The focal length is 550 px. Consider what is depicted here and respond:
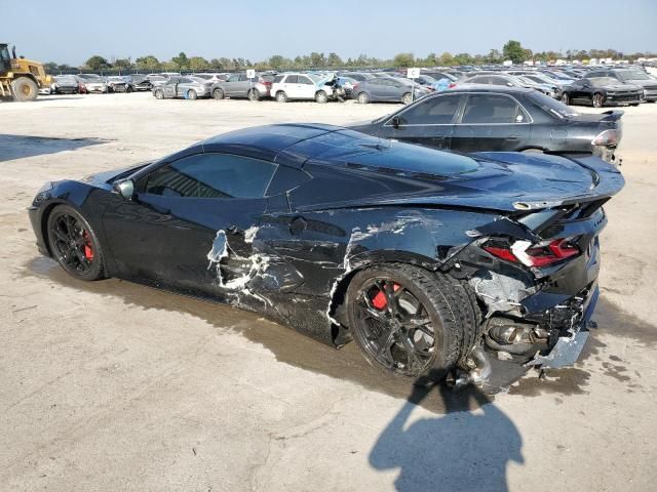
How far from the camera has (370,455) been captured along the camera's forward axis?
2.71 metres

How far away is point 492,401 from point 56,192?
12.7 feet

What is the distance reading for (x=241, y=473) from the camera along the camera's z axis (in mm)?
2613

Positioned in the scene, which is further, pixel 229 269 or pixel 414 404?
pixel 229 269

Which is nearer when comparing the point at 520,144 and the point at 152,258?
the point at 152,258

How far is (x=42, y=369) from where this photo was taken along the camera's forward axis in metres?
3.54

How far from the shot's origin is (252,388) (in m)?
3.30

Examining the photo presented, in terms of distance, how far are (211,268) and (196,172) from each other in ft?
2.45

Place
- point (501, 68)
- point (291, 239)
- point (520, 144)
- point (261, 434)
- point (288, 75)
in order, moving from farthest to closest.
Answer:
point (501, 68)
point (288, 75)
point (520, 144)
point (291, 239)
point (261, 434)

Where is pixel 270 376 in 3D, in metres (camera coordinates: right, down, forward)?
(-0.36, 0.81, 3.43)

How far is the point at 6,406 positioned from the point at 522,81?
22362 mm

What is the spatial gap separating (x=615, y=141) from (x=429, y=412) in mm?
5807

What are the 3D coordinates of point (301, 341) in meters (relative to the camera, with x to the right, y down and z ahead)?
(-0.19, 0.67, 3.86)

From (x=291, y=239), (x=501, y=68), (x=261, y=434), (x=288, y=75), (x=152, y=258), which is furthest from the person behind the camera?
(x=501, y=68)

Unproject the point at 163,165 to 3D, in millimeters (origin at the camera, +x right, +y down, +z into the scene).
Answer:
(-1272, -622, 4262)

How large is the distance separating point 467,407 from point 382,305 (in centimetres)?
75

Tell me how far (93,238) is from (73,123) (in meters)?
16.4

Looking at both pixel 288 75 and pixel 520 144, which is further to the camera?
pixel 288 75

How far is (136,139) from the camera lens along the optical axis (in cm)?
1435

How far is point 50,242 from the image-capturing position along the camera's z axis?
4961 mm

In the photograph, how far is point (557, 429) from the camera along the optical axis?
2.87 m

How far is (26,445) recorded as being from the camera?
2828mm

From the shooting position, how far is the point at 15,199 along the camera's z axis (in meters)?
8.01
